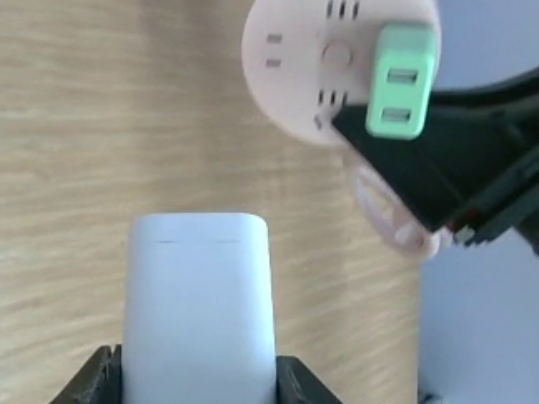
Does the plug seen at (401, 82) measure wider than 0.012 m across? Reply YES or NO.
YES
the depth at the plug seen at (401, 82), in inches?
11.3 in
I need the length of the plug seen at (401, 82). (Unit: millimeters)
54 mm
